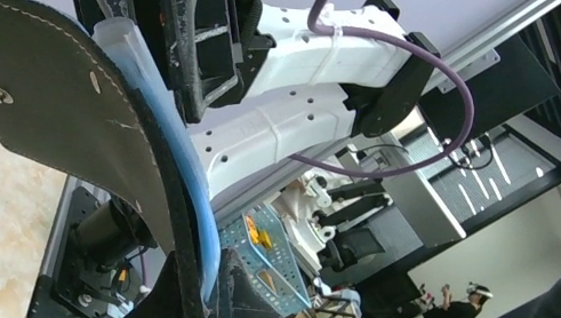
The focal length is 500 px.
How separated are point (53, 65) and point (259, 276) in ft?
2.591

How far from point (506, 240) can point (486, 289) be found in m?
0.489

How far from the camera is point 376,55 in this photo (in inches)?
18.41

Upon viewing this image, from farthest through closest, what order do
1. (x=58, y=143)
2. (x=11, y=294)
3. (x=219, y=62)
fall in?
(x=11, y=294) → (x=219, y=62) → (x=58, y=143)

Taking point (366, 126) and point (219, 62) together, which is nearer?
point (219, 62)

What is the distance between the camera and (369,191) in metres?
1.412

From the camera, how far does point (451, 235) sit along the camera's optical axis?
1065 millimetres

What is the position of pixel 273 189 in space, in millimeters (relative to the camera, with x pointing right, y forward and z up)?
(-15, 911, -56)

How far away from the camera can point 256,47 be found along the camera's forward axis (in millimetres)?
363

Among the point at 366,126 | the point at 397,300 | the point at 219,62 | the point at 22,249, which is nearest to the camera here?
the point at 219,62

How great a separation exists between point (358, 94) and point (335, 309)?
2919 millimetres

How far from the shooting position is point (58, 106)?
136 mm

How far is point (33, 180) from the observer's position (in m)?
0.533

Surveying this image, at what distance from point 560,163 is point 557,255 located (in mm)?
836

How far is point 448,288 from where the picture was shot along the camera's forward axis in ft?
14.835

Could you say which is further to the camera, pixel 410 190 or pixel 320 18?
pixel 410 190

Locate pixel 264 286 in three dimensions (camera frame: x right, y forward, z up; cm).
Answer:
(-3.1, 88.8, -23.1)

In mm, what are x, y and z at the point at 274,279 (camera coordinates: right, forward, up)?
(-12, 888, -218)

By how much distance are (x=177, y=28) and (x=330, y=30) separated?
277 millimetres

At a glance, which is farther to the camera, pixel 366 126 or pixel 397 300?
pixel 397 300

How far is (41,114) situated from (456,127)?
3.135 ft

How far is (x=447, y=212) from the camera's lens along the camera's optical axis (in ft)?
3.430

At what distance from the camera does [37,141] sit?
0.503 feet
